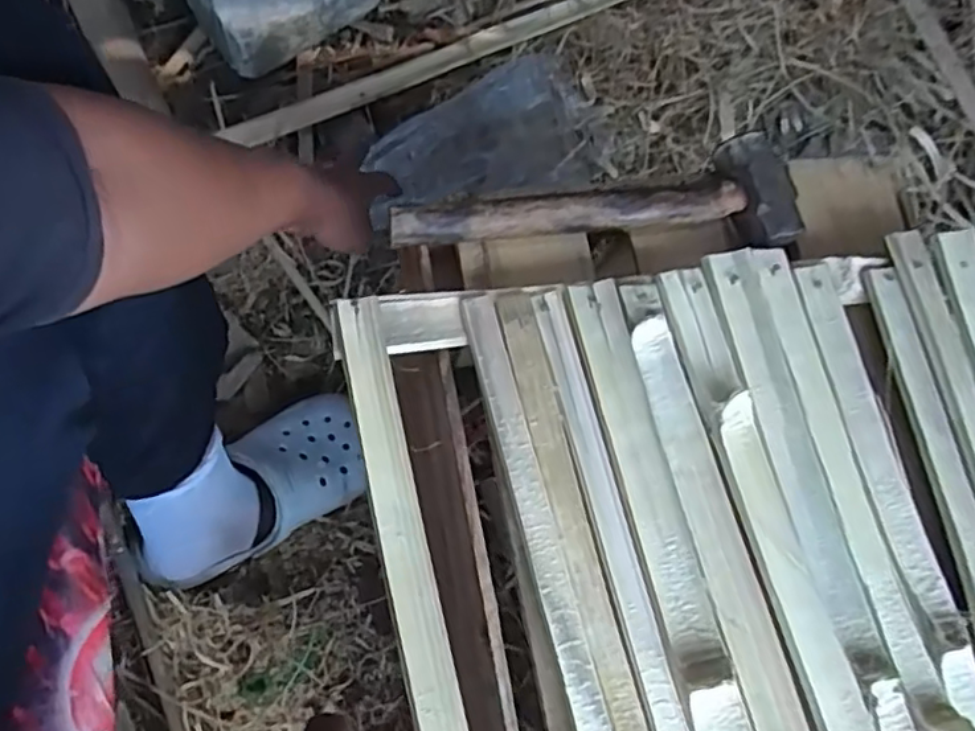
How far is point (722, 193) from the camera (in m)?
0.472
